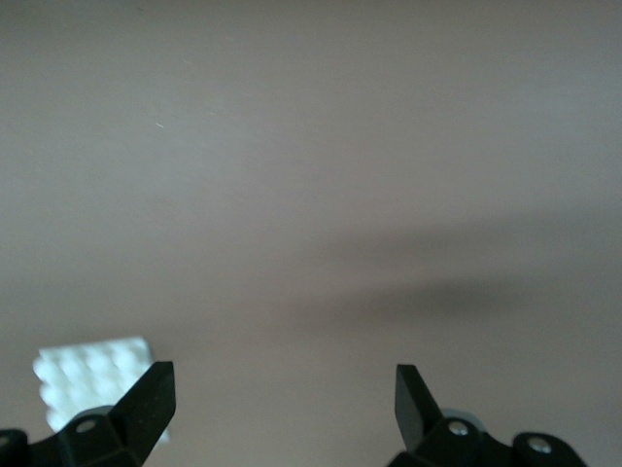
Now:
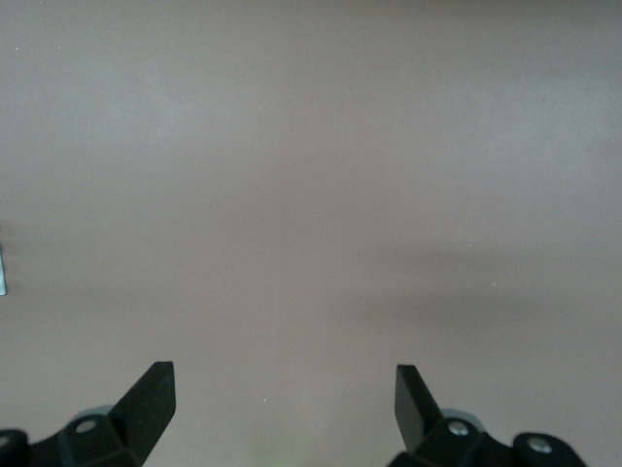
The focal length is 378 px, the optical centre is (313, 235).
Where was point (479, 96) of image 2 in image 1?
out of view
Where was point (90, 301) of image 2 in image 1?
[276, 430]
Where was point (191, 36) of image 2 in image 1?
[383, 64]
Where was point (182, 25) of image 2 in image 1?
[368, 53]
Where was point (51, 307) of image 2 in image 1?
[225, 445]
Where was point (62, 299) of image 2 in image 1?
[239, 432]
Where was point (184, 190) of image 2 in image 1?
[389, 267]
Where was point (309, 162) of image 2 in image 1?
[558, 204]
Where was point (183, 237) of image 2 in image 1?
[393, 331]
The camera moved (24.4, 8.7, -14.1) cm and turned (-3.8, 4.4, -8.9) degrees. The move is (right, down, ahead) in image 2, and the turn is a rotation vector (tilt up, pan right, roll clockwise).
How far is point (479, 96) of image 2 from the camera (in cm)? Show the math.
Same point in image 1: out of view, so can't triangulate
Estimated depth ≈ 55.1 cm
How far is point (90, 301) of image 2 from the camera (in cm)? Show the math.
Same point in image 1: (276, 430)
Lens distortion: small
Corrected for the turn = (276, 430) rotated by (3.8, -4.4, 8.9) degrees = (221, 392)
Disparity in x = 221 - 90 = 131 px
Pixels from centre = 221 - 313 = -92 px
Depth = (focal length × move right - pixels from centre × move ahead) / disparity = (378 × 24.4 - (-92) × (-14.1)) / 131 = (9223.2 - 1297.2) / 131 = 7926 / 131 = 60.5 cm
